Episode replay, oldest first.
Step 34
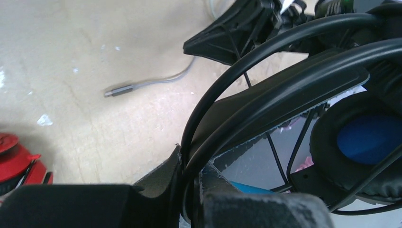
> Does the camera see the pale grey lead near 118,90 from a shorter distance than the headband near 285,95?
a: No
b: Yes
a
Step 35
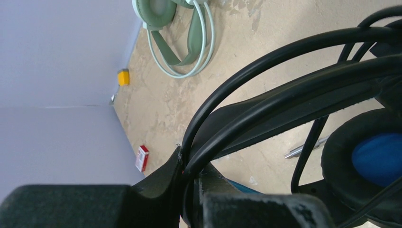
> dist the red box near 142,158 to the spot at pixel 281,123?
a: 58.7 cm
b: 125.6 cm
a
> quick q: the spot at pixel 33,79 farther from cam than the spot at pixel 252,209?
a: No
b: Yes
b
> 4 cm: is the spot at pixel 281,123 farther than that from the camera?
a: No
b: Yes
b
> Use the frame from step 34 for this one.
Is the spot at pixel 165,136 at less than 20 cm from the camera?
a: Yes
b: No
b
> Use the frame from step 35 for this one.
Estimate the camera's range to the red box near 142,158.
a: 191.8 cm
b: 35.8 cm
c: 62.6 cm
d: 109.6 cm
c
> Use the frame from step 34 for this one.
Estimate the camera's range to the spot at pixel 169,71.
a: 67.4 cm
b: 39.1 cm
b
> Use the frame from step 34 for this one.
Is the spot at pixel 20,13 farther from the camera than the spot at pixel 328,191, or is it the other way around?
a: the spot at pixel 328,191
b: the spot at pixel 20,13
b
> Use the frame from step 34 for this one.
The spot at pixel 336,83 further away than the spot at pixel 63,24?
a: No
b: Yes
a
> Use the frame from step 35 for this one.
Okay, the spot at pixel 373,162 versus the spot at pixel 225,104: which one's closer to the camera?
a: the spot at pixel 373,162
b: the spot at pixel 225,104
a
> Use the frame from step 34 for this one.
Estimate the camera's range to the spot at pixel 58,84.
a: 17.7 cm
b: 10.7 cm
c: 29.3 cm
c
